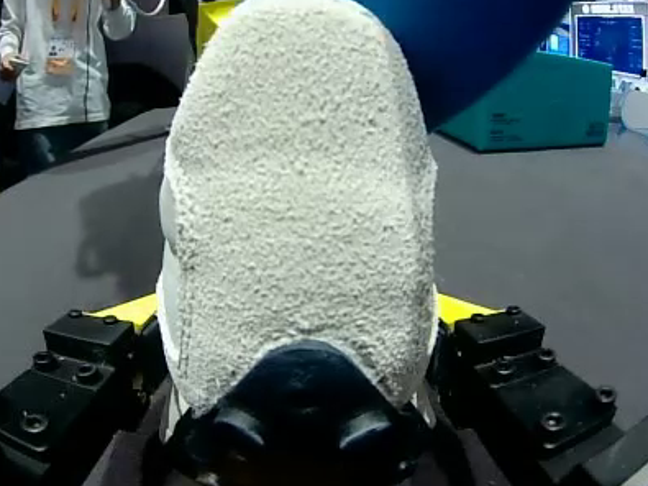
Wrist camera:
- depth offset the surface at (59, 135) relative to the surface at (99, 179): 0.467 metres
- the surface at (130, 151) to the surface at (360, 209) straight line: 0.494 metres
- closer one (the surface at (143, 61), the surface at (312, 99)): the surface at (312, 99)
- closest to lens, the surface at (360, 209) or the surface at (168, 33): the surface at (360, 209)
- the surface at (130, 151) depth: 0.444 metres
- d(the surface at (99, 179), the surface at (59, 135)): 0.757 metres
